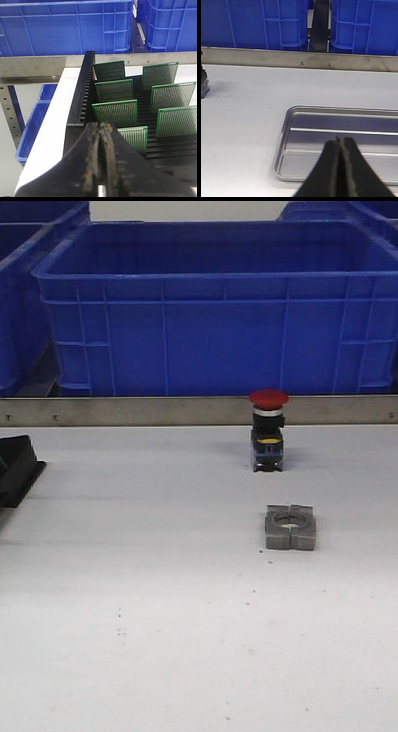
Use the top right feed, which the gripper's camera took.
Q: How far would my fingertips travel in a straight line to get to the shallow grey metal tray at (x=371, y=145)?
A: The fingertips are 26.5 centimetres from the shallow grey metal tray at (x=371, y=145).
